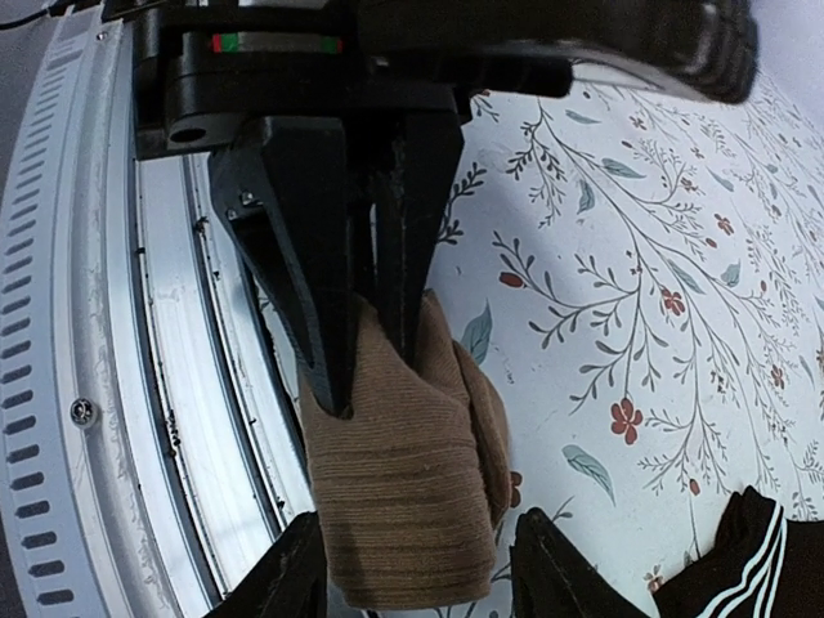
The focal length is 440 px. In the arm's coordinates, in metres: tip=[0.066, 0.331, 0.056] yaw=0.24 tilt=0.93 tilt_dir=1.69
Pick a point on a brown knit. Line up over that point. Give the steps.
Brown knit: pixel (410, 475)
Going straight down, the gripper lands at: (418, 530)
Offset right in the picture ~ -0.002 m
Offset up in the picture ~ 0.014 m
Picture right, in the arm's axes = (cos(yaw), sin(yaw)) = (cos(0.24), sin(0.24)) = (0.971, 0.238)
Picture up, in the arm's axes = (-sin(yaw), cos(yaw)) = (-0.238, 0.971)
Move = offset right * picture right + offset up * picture up = -0.002 * (0.971, 0.238) + 0.014 * (-0.238, 0.971) = (-0.005, 0.013) m
Goal = tip + move = (0.066, 0.331) + (-0.005, 0.013) = (0.061, 0.344) m
Distance to move = sqrt((-0.005)**2 + 0.013**2) = 0.014 m
Lined up already (within 0.02 m)? 0.014 < 0.02, so yes
